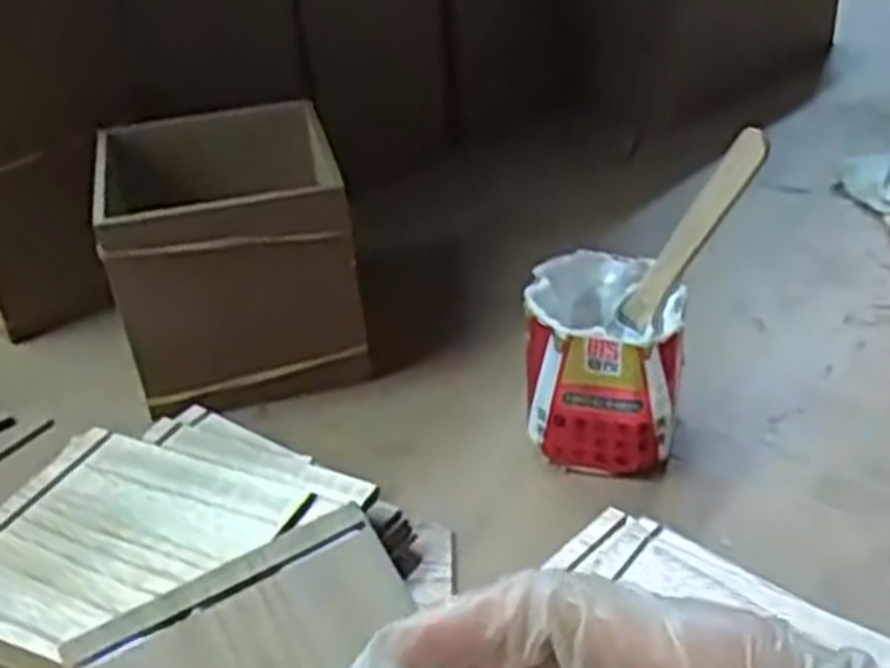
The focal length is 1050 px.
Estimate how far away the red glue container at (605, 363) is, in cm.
47.5
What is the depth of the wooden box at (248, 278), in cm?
52.8
